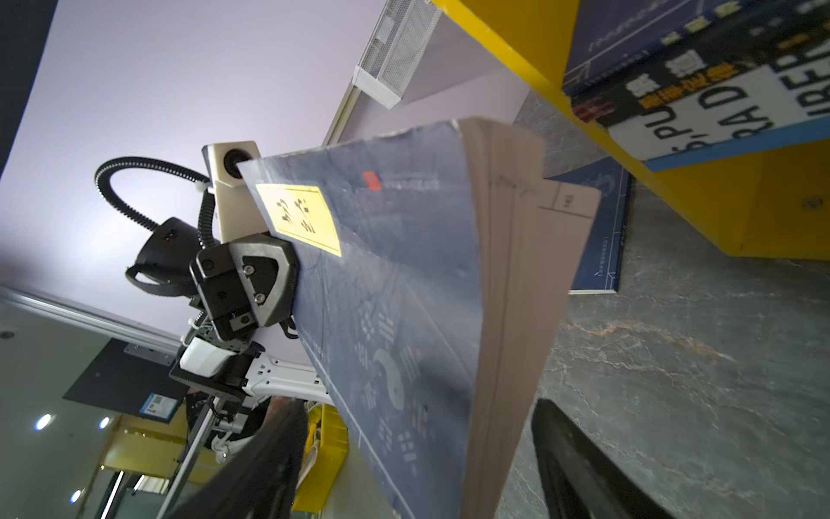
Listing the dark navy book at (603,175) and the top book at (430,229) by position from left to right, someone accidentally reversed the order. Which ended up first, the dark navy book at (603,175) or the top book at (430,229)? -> the dark navy book
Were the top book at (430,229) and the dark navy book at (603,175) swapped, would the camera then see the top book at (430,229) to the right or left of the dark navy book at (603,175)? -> right
